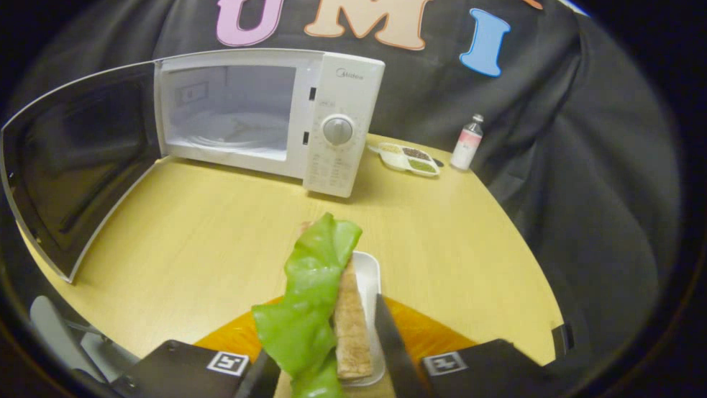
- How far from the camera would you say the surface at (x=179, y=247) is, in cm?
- About 23.3 centimeters from the camera.
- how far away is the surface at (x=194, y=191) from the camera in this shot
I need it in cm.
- About 32.9 centimeters from the camera.
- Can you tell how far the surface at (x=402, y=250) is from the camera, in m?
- I'd say 0.332 meters.
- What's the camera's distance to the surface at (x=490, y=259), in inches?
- That's 13.7 inches.
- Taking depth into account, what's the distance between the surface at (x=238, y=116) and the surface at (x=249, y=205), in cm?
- My estimate is 19.9 centimeters.
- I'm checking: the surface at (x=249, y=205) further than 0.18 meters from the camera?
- Yes
